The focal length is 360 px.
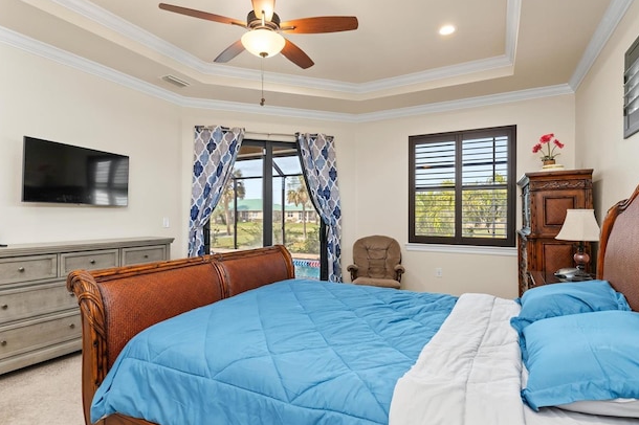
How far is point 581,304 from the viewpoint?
1666 mm

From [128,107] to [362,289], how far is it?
3.29 meters

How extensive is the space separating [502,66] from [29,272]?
15.8ft

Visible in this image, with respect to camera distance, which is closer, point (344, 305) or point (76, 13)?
point (344, 305)

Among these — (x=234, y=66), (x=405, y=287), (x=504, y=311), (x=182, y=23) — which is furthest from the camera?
(x=405, y=287)

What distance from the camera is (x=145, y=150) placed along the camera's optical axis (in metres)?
4.22

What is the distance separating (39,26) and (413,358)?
12.0 ft

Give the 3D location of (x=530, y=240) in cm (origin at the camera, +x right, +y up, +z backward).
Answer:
(197, -26, -332)

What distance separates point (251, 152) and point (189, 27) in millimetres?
2025

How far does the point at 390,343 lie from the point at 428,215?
11.8 feet

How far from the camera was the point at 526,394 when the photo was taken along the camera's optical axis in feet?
3.63

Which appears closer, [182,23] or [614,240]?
[614,240]

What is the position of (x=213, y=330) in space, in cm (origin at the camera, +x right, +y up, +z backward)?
(-50, -55, -169)

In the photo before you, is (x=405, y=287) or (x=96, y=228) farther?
(x=405, y=287)

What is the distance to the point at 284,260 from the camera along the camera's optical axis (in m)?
3.23

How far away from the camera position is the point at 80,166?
137 inches

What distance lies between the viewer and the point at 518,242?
4284 mm

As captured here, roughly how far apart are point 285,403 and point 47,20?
3.35 meters

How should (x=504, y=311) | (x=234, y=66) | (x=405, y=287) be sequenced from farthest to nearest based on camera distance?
(x=405, y=287), (x=234, y=66), (x=504, y=311)

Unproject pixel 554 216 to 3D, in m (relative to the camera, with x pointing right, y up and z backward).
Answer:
(2.13, -0.03, -3.22)

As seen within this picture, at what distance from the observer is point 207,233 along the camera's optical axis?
16.0 feet

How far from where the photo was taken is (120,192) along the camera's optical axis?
3.88 metres

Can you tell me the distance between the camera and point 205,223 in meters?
4.73
